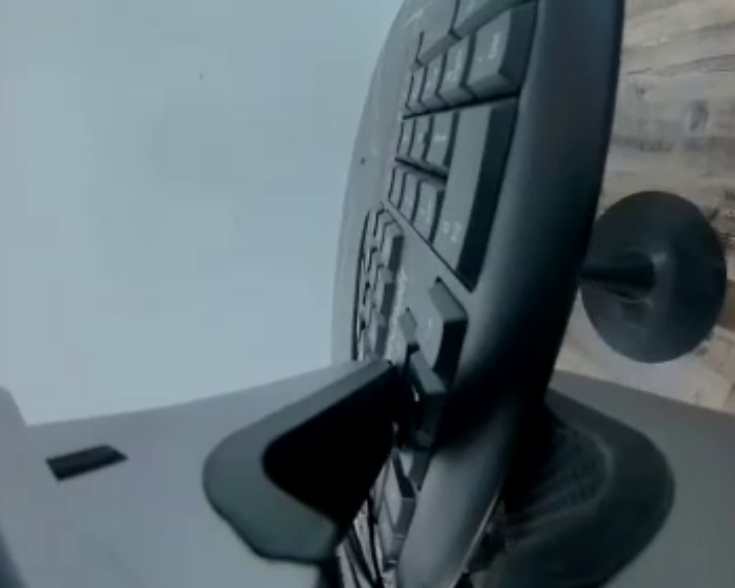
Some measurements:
lens-to-pixel (286, 194) distance (centimeters): 81.0
pixel (208, 265) camera range (centimeters): 87.7
camera depth of pixel (322, 95) (centimeters): 70.1
